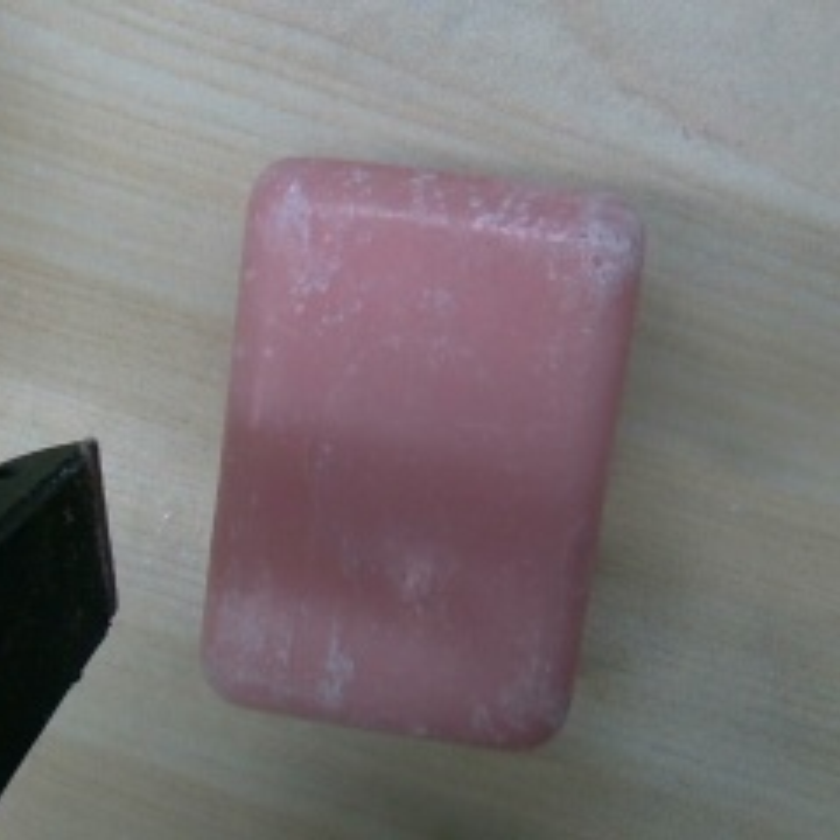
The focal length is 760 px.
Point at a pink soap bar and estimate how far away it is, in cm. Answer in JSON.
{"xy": [442, 288], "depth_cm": 9.7}
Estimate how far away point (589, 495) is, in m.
0.099
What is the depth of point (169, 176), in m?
0.129
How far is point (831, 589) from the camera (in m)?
0.126
